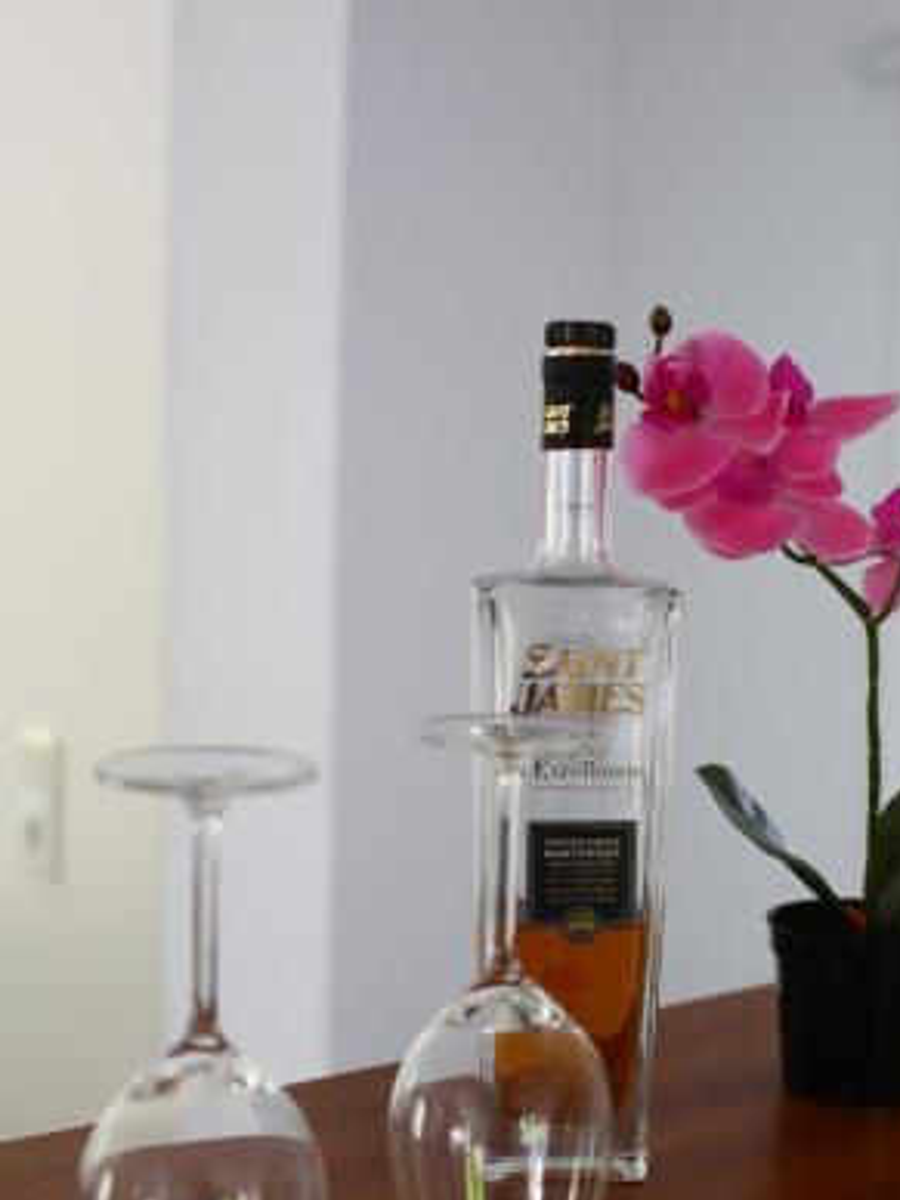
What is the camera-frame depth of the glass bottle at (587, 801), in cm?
88.2
